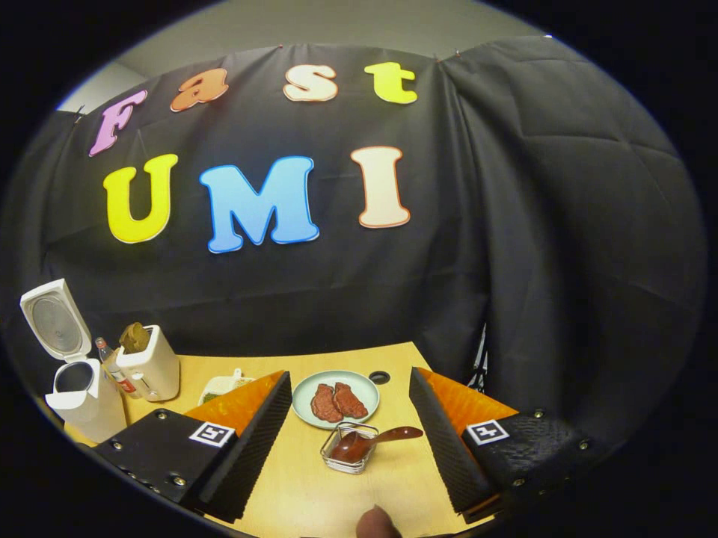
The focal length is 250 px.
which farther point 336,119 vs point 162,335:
Point 336,119.
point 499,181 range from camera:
57 centimetres.
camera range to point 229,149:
56 centimetres.
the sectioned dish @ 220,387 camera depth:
48 centimetres.
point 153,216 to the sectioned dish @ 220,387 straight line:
61 centimetres.
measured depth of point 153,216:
52 centimetres.
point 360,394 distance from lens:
50 centimetres.
